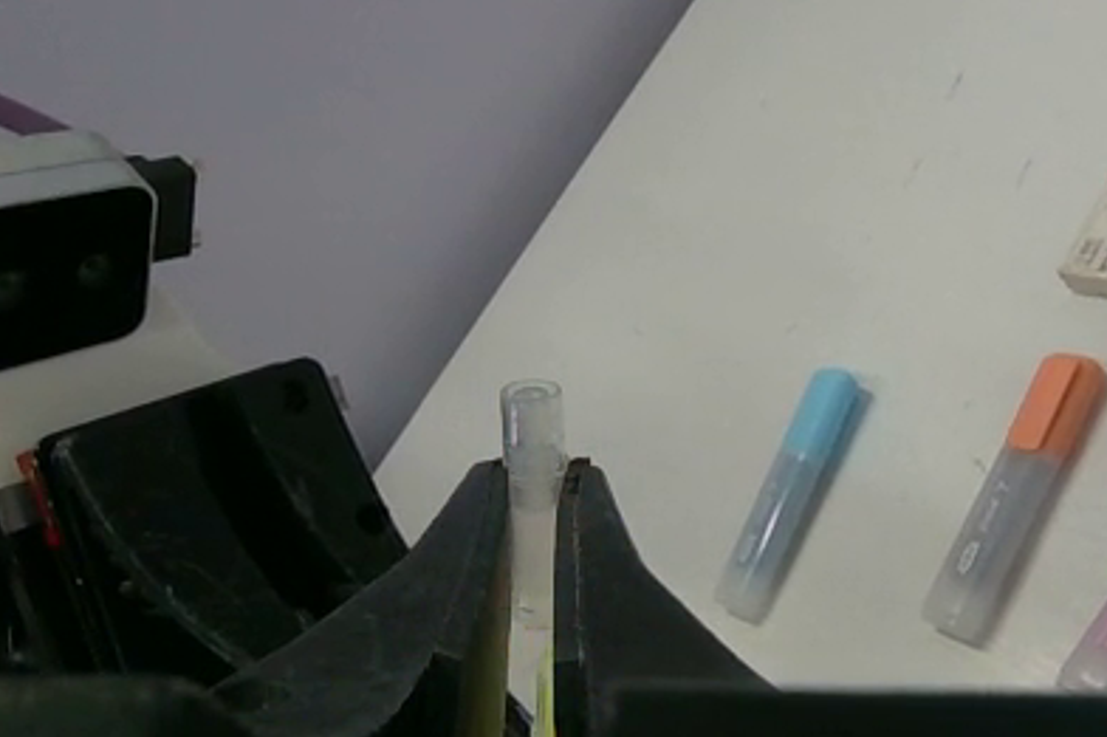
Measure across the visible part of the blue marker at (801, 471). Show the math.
Actual span ≈ 11.8 cm
Opposite edges: (735, 617), (846, 372)
Span in pixels = sqrt((846 - 735)^2 + (617 - 372)^2) = 269 px
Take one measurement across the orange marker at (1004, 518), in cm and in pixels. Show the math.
Actual span ≈ 11.4 cm
Opposite edges: (950, 633), (1081, 358)
Span in pixels = sqrt((1081 - 950)^2 + (633 - 358)^2) = 305 px
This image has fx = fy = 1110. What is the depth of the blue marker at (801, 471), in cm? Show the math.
Depth = focal length * actual span / span in pixels = 1110 * 11.8 / 269 = 48.7 cm
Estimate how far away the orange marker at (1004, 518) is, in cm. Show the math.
Depth = focal length * actual span / span in pixels = 1110 * 11.4 / 305 = 41.5 cm
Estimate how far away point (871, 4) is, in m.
0.669
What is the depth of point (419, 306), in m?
0.830
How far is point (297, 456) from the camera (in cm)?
23.1
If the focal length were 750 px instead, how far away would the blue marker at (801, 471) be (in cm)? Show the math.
Depth = focal length * actual span / span in pixels = 750 * 11.8 / 269 = 32.9 cm
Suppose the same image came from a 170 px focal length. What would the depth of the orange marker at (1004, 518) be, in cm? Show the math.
Depth = focal length * actual span / span in pixels = 170 * 11.4 / 305 = 6.4 cm
